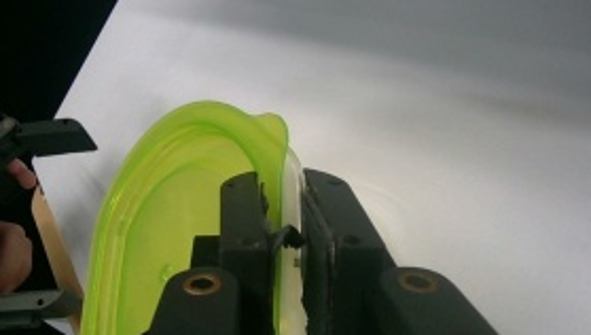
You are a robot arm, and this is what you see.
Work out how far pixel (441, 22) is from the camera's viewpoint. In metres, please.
Roughly 0.184 metres from the viewpoint.
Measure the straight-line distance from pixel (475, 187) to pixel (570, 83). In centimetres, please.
Estimated: 4.0 centimetres.
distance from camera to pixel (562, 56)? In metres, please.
I'd say 0.151 metres.
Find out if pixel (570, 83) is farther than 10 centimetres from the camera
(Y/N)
Y
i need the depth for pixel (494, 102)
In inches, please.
I'd estimate 6.3 inches.
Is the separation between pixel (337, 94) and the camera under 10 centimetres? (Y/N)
N
